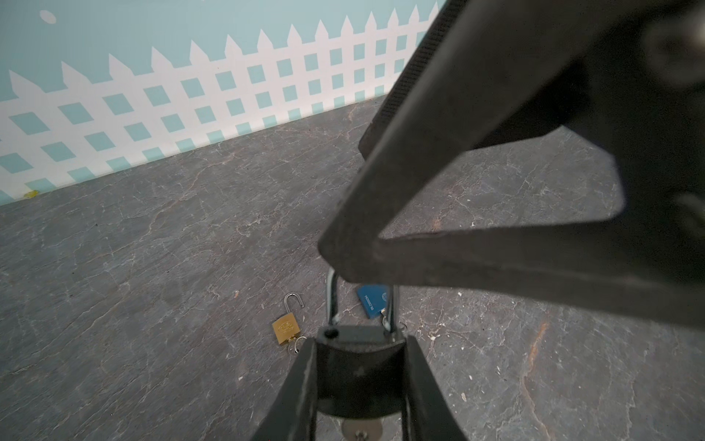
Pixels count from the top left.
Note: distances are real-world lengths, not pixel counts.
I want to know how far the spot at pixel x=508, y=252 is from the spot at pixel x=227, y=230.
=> 0.394 m
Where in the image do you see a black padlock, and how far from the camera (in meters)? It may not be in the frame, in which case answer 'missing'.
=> x=358, y=377, 0.082 m
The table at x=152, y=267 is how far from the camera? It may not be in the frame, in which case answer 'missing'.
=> 0.333 m
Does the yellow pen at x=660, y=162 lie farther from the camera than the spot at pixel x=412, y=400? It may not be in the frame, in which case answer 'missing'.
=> missing
